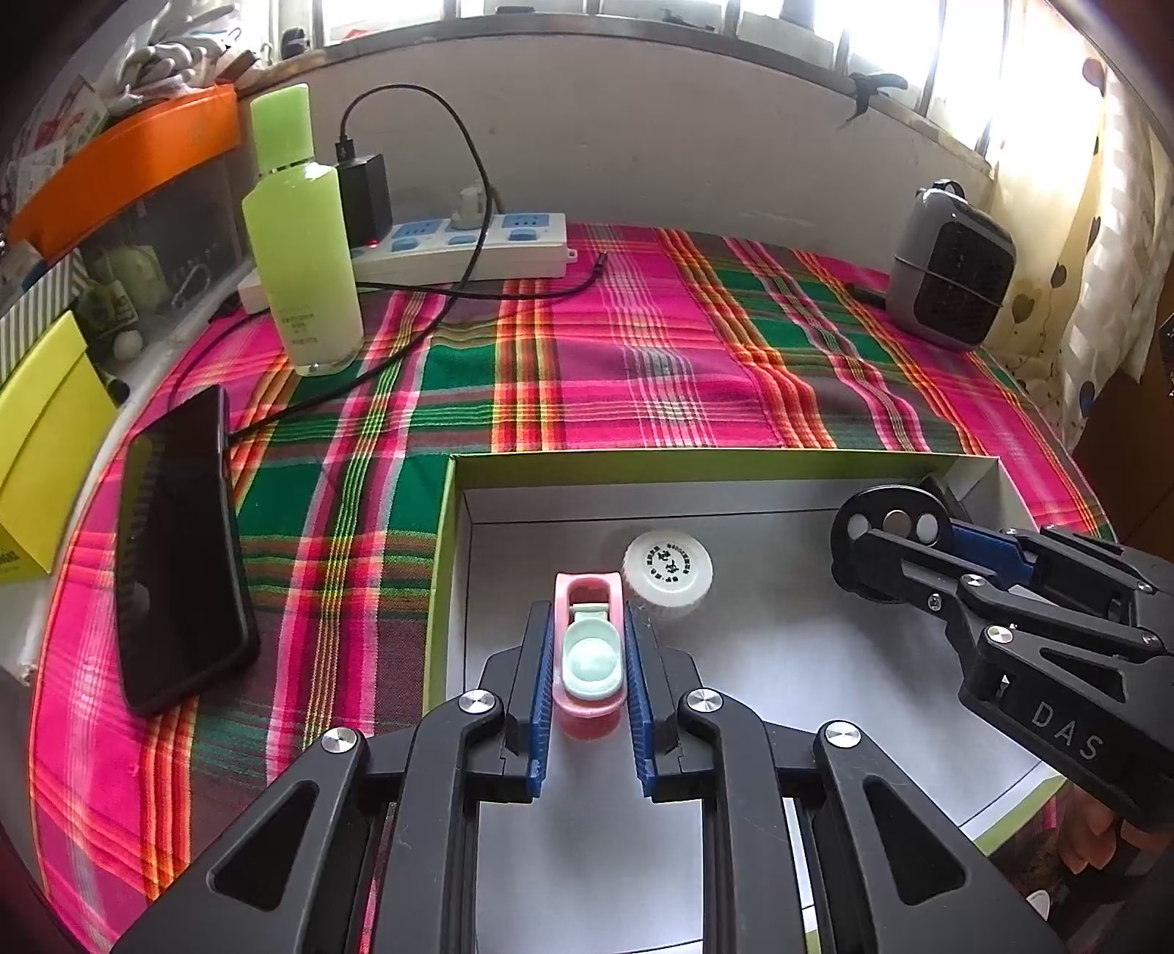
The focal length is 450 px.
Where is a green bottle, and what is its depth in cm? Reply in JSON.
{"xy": [301, 235], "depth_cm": 14.9}
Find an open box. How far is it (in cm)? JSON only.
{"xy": [734, 465], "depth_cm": 14.0}
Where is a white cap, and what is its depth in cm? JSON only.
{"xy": [669, 565], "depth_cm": 12.8}
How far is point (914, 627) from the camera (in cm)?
13.7
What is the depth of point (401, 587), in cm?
13.8
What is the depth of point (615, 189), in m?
0.391
